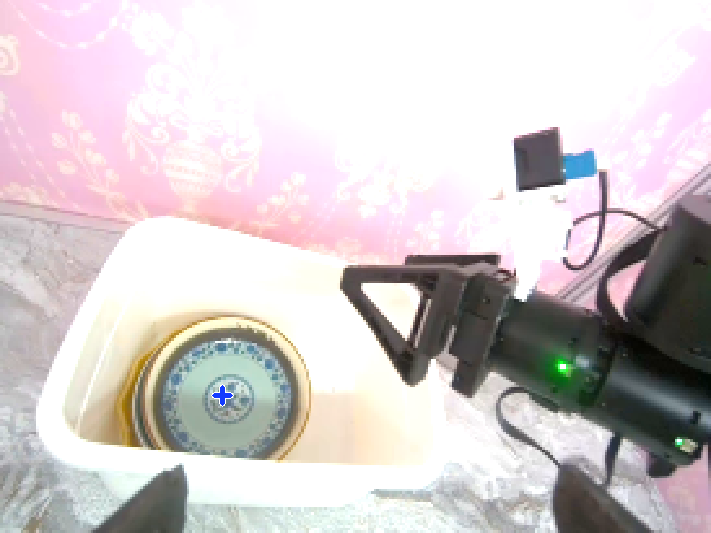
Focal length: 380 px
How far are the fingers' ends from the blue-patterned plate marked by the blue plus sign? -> Roughly 385 mm
